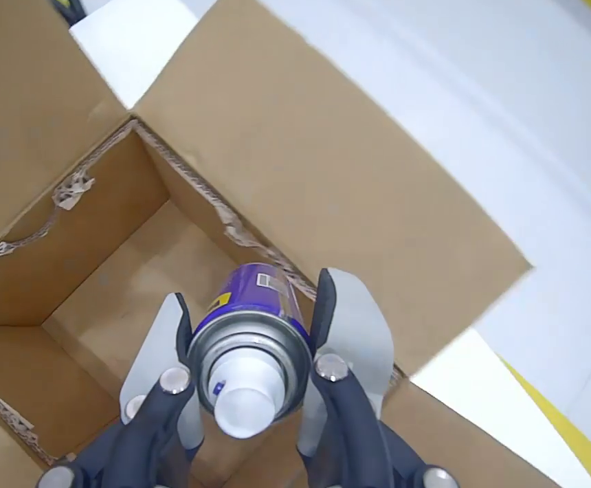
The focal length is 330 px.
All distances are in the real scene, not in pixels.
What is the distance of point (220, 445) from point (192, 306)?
0.162 metres

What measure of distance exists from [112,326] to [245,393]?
347mm

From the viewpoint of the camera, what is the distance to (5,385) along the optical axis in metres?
0.234

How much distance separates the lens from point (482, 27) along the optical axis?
146.8 centimetres

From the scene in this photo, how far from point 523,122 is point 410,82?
1.533 feet

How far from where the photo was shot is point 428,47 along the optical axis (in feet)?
4.539

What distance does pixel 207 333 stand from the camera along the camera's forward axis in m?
0.098

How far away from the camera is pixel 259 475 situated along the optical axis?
295 mm

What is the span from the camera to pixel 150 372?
88 millimetres

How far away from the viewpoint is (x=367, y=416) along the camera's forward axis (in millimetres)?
74

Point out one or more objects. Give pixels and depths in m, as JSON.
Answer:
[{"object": "can", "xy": [252, 331], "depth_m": 0.097}]

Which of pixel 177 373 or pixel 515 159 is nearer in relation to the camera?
pixel 177 373

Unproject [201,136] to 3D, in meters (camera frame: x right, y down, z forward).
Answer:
(-0.073, -0.080, 0.256)

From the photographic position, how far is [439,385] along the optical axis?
16.25 inches

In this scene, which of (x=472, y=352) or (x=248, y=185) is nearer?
(x=248, y=185)

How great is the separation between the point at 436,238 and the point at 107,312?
13.78 inches

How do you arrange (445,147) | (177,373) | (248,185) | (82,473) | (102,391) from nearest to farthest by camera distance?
1. (82,473)
2. (177,373)
3. (248,185)
4. (102,391)
5. (445,147)

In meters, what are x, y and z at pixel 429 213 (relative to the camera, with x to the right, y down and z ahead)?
(0.095, -0.019, 0.250)
